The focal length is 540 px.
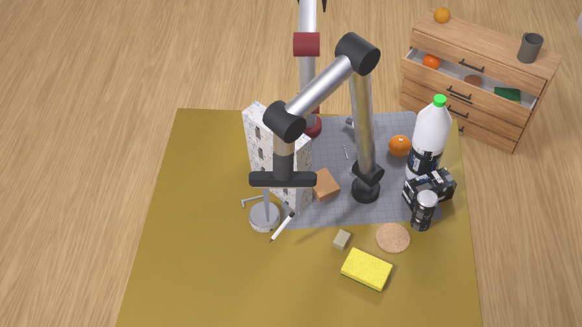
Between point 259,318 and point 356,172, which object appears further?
point 356,172

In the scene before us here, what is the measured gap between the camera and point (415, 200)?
4.715 ft

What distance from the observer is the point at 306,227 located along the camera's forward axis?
1471mm

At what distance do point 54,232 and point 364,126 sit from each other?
1.89 meters

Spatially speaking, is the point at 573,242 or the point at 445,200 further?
the point at 573,242

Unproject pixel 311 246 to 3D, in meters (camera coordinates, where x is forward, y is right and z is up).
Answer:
(1.437, 0.055, -0.221)

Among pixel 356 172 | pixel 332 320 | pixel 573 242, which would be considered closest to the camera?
pixel 332 320

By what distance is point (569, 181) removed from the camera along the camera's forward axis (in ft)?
8.54

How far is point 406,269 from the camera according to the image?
1386 millimetres

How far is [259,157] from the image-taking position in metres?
1.45

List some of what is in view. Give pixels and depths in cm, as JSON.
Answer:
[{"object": "coaster", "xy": [392, 238], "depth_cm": 143.6}, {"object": "block", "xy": [341, 239], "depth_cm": 142.0}, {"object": "sponge", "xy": [366, 269], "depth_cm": 136.0}, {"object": "box", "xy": [432, 182], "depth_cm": 145.5}]

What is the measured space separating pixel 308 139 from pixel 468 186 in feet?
5.14

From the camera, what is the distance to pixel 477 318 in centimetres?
130.3

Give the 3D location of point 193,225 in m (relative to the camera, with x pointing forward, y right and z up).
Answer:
(1.489, -0.269, -0.172)

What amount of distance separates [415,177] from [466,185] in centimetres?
120.3

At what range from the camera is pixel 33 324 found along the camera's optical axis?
2.28 metres

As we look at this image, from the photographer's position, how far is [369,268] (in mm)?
1361

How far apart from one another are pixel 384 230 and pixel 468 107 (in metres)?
1.43
